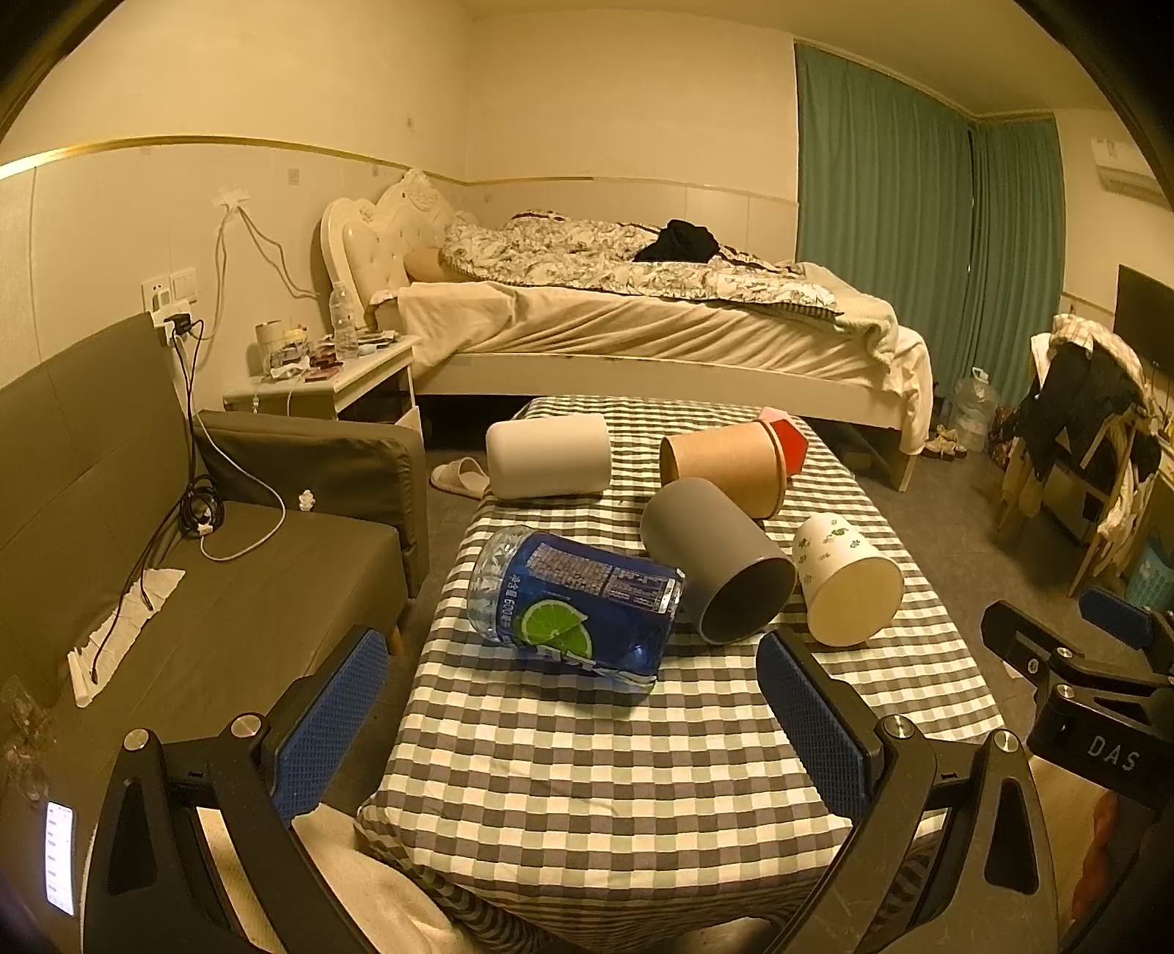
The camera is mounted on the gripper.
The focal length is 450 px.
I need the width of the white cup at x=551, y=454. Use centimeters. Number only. 6.7
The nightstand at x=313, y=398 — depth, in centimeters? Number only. 86.6
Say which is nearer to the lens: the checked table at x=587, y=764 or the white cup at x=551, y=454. checked table
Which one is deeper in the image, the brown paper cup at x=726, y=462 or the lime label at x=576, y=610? brown paper cup
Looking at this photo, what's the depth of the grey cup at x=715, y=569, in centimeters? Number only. 23.8
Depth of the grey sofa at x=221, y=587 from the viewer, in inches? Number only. 21.5
